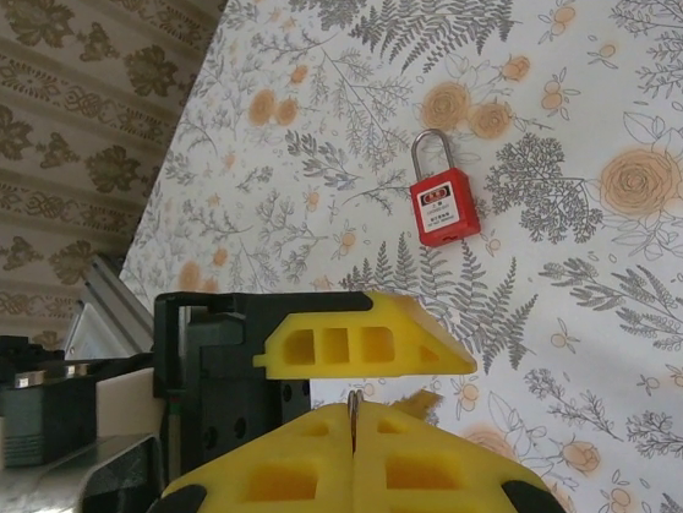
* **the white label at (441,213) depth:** 32.9 cm
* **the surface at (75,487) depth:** 8.9 cm
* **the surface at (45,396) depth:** 10.0 cm
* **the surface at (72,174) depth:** 61.3 cm
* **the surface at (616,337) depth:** 27.0 cm
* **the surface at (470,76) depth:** 35.3 cm
